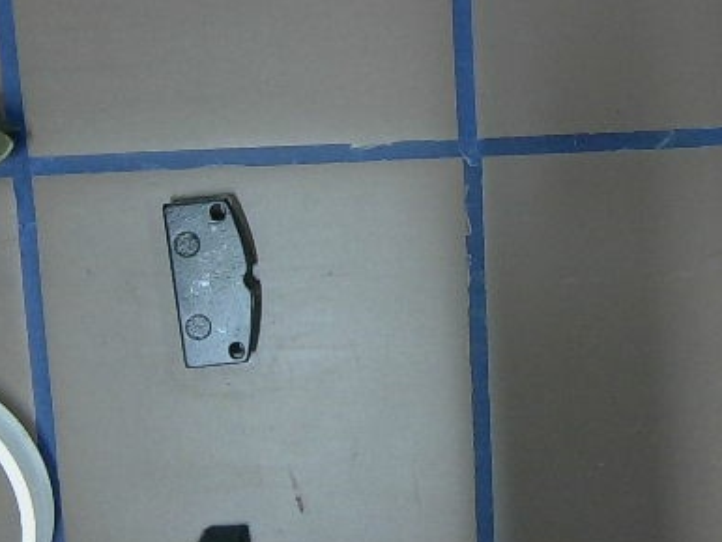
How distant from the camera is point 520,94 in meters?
0.445

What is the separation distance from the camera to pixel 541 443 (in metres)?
0.476

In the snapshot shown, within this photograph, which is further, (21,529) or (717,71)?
(21,529)

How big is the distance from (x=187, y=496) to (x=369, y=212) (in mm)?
190

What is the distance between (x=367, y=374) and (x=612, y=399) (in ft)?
0.442

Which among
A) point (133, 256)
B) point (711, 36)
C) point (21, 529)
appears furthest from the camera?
point (21, 529)

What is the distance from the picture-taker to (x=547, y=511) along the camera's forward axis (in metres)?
0.482

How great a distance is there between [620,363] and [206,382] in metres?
0.226

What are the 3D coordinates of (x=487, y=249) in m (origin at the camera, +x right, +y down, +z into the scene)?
(0.068, -0.011, 0.461)

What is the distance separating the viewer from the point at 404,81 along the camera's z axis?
45.0cm

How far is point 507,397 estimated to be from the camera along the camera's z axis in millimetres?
474

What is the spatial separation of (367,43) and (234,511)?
0.878 feet

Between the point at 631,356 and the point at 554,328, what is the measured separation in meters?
0.045

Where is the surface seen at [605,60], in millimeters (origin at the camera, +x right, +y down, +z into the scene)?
(127, -109, 437)

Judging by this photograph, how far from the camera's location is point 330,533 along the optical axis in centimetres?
49.7

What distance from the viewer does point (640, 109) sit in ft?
1.443

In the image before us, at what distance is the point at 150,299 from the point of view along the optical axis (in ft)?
1.589

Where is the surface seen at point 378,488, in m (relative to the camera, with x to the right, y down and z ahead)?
(0.010, 0.121, 0.490)

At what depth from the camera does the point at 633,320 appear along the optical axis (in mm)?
459

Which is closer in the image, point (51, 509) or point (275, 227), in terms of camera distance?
point (275, 227)

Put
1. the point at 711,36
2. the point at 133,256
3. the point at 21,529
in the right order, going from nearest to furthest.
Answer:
the point at 711,36
the point at 133,256
the point at 21,529

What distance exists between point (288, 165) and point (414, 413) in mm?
152
